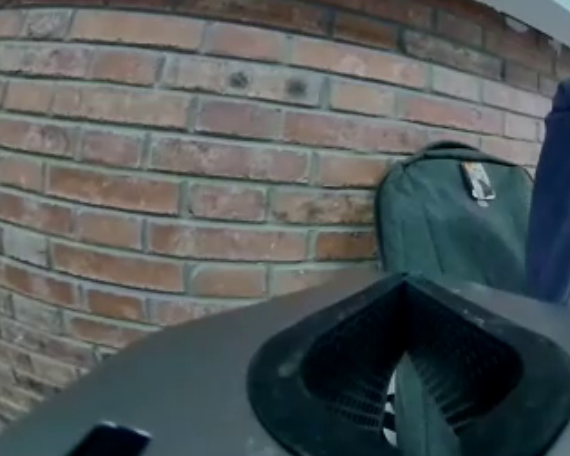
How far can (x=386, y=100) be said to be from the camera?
0.377 meters

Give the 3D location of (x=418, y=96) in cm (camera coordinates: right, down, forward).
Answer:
(21.1, -21.3, 37.4)

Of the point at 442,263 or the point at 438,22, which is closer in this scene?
the point at 442,263

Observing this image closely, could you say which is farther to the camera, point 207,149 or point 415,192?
point 207,149

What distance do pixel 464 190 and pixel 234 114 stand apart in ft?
1.157

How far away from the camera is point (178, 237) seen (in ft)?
1.409

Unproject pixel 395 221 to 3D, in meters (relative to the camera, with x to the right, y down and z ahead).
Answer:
(0.127, -0.003, 0.310)

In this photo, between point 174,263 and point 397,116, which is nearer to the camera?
point 397,116

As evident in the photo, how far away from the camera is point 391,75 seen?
36.5 cm

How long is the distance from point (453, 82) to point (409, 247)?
0.324m

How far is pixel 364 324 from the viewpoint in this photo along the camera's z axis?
93 millimetres

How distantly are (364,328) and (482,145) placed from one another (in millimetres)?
483

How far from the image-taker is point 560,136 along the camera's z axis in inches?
5.97

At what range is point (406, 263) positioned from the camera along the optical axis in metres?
0.279

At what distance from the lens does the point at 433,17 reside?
12.99 inches

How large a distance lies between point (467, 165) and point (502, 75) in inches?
9.79

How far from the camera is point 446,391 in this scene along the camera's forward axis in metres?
0.087
